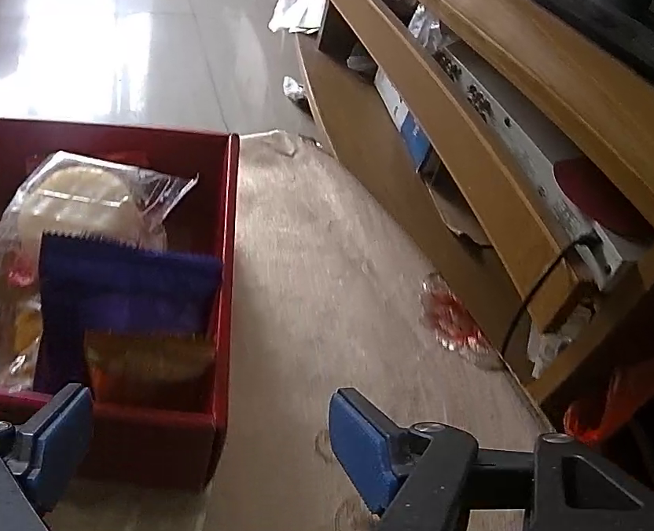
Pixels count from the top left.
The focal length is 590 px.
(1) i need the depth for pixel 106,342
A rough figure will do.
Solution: About 19 centimeters
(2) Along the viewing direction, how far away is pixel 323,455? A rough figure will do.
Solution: About 26 centimeters
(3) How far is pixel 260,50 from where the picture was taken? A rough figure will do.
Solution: About 108 centimeters
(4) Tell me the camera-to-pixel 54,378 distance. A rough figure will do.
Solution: About 21 centimeters
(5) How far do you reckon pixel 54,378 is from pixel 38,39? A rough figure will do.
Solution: About 98 centimeters
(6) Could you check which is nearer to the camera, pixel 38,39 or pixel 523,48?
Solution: Pixel 523,48
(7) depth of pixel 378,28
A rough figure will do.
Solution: About 59 centimeters
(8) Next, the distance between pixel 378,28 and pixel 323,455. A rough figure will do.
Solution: About 47 centimeters
